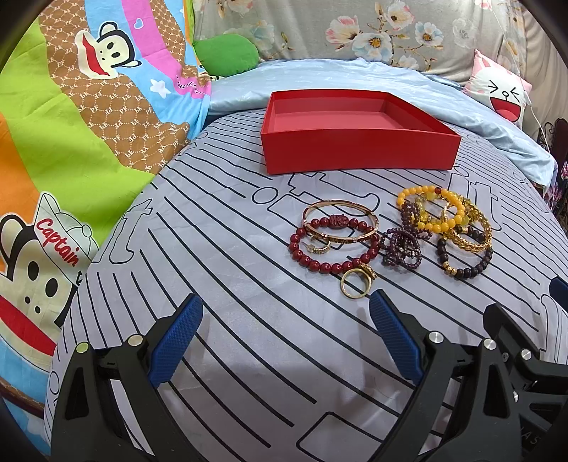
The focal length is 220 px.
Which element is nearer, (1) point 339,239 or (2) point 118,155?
(1) point 339,239

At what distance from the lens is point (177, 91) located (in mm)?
425

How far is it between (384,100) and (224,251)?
42.7 centimetres

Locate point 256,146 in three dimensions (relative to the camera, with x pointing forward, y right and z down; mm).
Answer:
(292, -39, -119)

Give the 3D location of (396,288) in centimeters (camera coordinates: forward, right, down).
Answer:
(13.1, 7.6, 3.9)

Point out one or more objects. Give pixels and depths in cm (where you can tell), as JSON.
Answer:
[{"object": "red bead bracelet", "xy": [328, 267]}, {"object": "cartoon monkey blanket", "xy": [71, 142]}, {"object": "purple bead strand", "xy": [401, 249]}, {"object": "thin gold bangle", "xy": [340, 206]}, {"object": "green cushion", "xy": [227, 53], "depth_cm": 73.5}, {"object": "gold ring", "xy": [355, 284]}]

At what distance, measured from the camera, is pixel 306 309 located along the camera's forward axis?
0.428ft

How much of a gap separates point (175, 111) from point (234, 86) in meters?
0.219

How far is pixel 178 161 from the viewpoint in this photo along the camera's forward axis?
290 mm

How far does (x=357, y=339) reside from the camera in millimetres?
113

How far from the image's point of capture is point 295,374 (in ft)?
0.335

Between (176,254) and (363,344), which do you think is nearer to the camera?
(363,344)

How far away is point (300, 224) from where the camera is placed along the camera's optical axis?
0.588ft

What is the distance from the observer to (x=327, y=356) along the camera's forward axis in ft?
0.353

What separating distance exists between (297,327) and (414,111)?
1.174 feet

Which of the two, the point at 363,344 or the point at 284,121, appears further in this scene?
the point at 284,121

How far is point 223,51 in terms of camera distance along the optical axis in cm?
72.5

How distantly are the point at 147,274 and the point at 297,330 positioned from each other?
0.130 m
